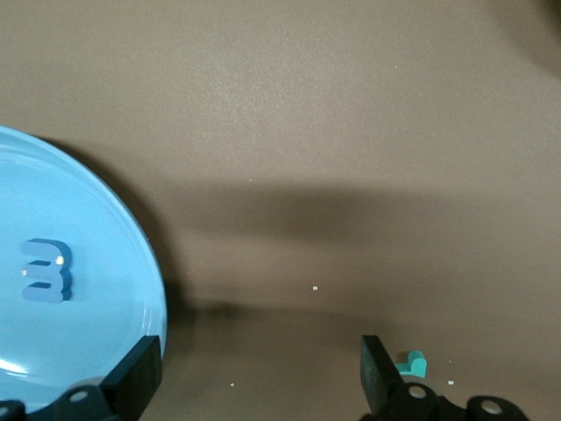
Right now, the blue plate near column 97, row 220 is twelve centimetres from the gripper tips.
